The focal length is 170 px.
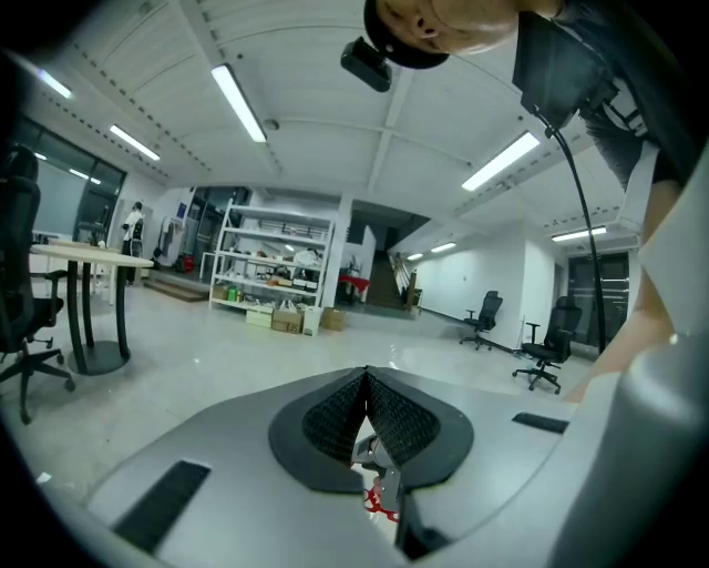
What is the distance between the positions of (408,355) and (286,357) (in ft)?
5.407

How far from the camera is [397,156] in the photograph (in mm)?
2288

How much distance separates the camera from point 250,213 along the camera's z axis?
2.754 metres

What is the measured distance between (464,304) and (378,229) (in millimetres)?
5273

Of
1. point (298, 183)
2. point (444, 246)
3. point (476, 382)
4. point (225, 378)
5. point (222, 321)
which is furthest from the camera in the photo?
point (444, 246)

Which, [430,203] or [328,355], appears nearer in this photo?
[328,355]

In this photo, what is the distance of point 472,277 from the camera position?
14.596 ft

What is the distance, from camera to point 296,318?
2.349 meters

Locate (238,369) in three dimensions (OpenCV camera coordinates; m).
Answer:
(-1.034, 0.712, 1.127)

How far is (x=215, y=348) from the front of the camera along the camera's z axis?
4.279 feet

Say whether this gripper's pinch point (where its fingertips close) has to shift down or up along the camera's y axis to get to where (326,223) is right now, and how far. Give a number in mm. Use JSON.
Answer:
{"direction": "up", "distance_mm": 1199}

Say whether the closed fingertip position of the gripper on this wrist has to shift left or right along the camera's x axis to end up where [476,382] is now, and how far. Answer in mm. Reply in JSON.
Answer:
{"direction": "right", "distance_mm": 1367}

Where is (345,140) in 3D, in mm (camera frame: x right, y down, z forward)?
(-255, -2259, 2094)

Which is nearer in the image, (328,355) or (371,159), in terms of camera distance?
(328,355)

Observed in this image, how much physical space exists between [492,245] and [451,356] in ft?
11.005

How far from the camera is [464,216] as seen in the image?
337.2cm

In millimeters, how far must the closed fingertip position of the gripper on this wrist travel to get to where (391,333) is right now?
3505

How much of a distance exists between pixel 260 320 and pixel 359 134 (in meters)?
3.153

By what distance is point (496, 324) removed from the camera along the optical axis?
335.7cm

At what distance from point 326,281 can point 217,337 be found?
209.3 centimetres

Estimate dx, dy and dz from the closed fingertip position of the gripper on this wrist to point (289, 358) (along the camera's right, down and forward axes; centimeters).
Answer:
(-75.2, 70.8, 145.7)

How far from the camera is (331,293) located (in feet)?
10.784

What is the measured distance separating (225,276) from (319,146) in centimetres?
280.3

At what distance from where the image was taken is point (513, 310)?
117.08 inches

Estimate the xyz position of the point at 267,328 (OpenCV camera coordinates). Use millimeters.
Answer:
(-1415, 653, 2272)

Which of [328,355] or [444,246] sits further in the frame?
[444,246]

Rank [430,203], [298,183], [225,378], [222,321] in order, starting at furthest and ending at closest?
1. [430,203]
2. [298,183]
3. [222,321]
4. [225,378]
